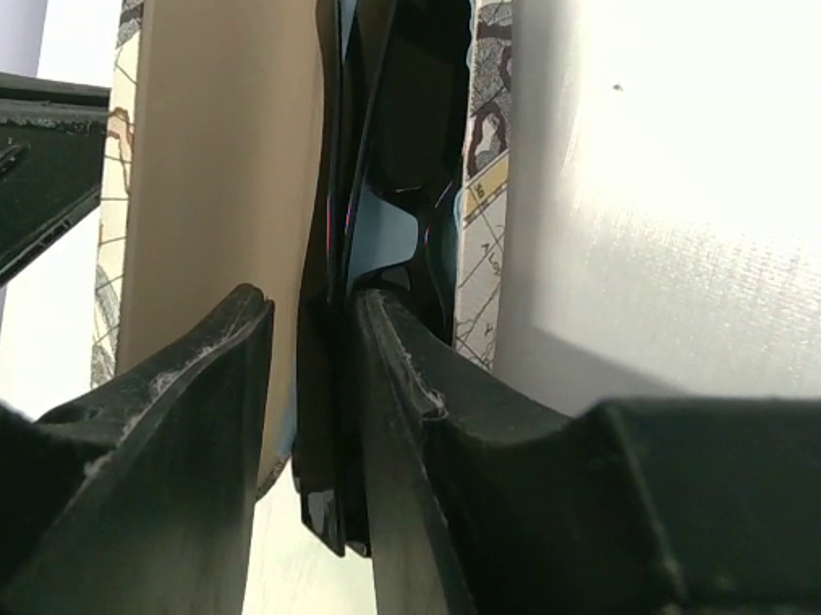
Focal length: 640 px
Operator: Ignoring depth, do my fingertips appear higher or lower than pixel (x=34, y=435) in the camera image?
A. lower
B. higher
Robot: B
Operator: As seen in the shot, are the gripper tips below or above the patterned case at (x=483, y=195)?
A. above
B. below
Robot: B
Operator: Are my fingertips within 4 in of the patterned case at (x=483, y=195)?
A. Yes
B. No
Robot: A
